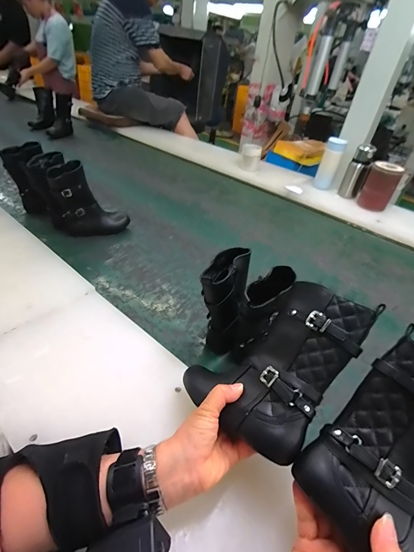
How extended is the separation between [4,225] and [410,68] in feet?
7.17

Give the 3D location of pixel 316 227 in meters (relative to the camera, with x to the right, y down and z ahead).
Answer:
(0.387, -0.172, 1.014)

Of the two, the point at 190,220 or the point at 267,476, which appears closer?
the point at 267,476

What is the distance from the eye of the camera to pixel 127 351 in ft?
1.63

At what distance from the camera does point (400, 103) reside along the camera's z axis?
1.81m

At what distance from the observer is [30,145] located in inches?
31.38

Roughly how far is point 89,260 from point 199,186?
58.7cm

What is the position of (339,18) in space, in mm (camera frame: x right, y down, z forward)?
(524, -1018, 1138)

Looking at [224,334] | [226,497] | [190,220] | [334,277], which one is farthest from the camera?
[190,220]

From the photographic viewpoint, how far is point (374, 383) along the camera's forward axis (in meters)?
0.29

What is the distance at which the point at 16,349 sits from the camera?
0.47m

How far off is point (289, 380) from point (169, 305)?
0.38 metres

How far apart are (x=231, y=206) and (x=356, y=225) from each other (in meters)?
0.47

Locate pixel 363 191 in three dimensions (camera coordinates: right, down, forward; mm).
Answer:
(587, -317, 1083)

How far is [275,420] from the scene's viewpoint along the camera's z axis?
305 millimetres

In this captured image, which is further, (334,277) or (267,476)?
(334,277)

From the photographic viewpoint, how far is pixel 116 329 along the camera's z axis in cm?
53.1

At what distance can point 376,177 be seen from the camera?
1.03 m

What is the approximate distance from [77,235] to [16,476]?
661 millimetres

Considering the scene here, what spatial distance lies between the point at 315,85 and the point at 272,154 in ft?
1.06

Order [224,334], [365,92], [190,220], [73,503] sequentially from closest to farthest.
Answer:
1. [73,503]
2. [224,334]
3. [190,220]
4. [365,92]

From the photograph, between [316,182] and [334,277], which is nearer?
[334,277]

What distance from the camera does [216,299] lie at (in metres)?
0.47
